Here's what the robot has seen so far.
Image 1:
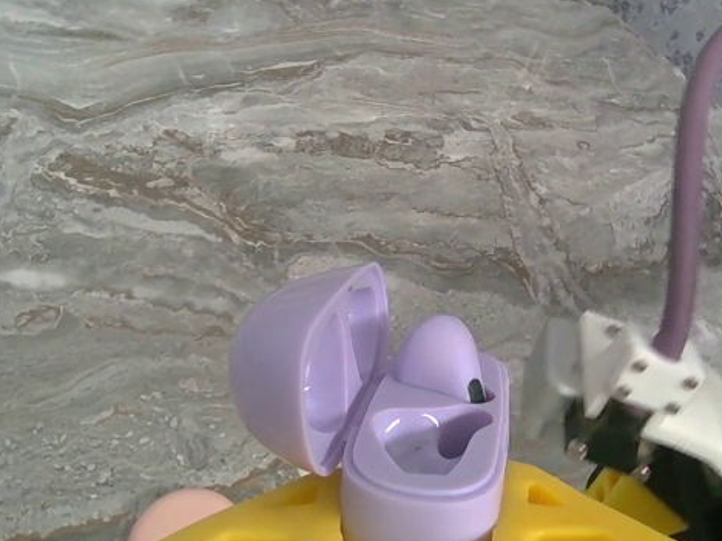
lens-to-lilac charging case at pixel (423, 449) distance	83 millimetres
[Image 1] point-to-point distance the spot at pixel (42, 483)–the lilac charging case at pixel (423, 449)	254 millimetres
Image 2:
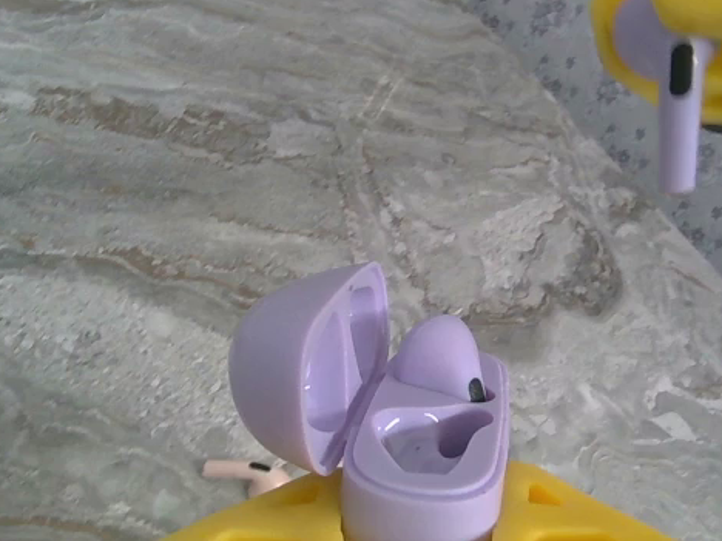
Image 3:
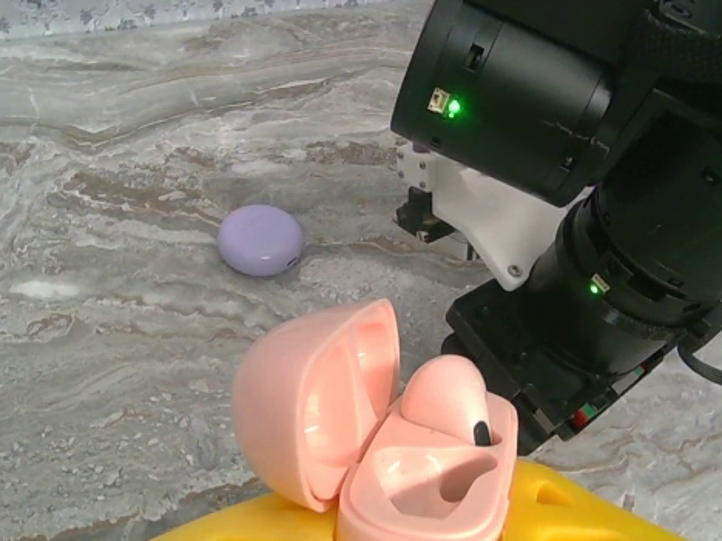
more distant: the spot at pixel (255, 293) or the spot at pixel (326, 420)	The spot at pixel (255, 293)
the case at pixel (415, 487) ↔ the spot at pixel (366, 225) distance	332 millimetres
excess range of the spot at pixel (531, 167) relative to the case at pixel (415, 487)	93 millimetres
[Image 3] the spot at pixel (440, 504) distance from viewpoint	77 millimetres
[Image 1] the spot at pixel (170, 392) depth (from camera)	313 millimetres
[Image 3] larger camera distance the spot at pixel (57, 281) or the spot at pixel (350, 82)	The spot at pixel (350, 82)
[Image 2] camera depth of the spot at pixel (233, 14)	430 millimetres
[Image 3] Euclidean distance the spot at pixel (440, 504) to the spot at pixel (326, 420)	19 millimetres
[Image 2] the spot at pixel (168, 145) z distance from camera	320 millimetres
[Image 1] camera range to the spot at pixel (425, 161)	466 millimetres
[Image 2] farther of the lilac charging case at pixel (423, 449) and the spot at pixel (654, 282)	The spot at pixel (654, 282)
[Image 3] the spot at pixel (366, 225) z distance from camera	404 millimetres
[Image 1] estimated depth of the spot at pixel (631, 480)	219 millimetres
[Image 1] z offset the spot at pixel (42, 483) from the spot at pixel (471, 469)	205 millimetres
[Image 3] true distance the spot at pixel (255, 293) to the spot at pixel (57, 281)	106 millimetres
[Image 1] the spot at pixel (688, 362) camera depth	154 millimetres
